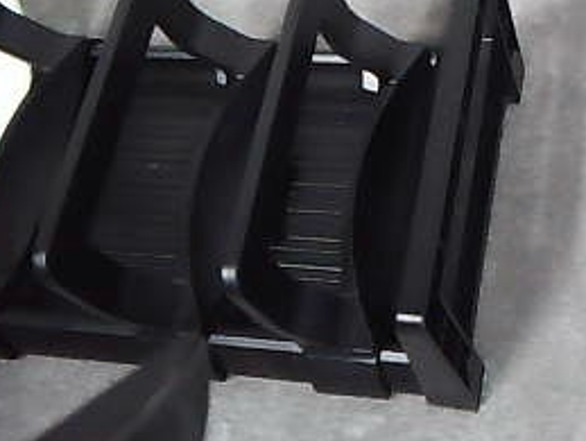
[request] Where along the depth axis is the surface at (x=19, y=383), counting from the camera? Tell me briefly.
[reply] 14.3in, roughly.
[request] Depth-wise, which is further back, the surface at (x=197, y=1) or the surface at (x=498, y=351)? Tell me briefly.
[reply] The surface at (x=197, y=1), I'd say.
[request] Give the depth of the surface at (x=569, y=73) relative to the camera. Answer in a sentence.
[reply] Its depth is about 13.5in.
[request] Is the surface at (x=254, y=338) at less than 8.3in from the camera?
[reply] no
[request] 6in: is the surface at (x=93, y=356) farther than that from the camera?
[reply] yes
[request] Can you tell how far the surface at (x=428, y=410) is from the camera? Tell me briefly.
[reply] Roughly 12.4in.
